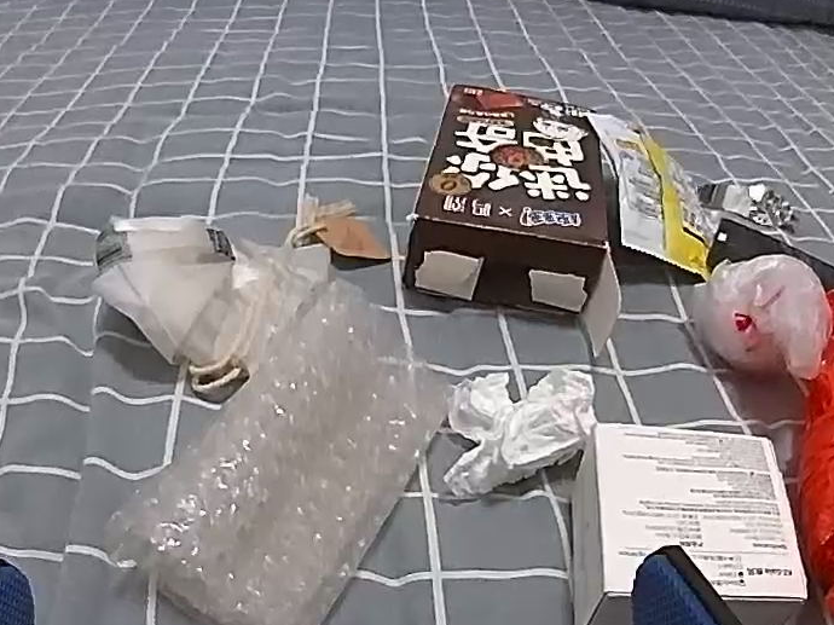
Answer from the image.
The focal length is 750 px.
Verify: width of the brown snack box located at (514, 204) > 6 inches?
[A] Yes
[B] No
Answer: B
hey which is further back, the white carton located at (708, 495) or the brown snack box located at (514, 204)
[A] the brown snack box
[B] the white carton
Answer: A
